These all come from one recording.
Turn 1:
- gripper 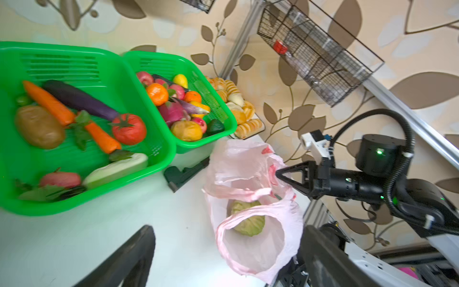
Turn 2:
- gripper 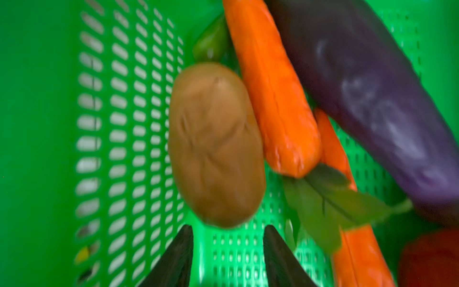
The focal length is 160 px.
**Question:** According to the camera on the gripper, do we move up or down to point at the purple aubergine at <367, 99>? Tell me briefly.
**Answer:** It has to go up to point at the purple aubergine at <367, 99>.

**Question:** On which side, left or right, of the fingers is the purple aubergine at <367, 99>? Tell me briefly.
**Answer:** For the purple aubergine at <367, 99>, it's right.

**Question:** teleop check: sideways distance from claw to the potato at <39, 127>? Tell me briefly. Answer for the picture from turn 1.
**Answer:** 36.8 cm left, approximately.

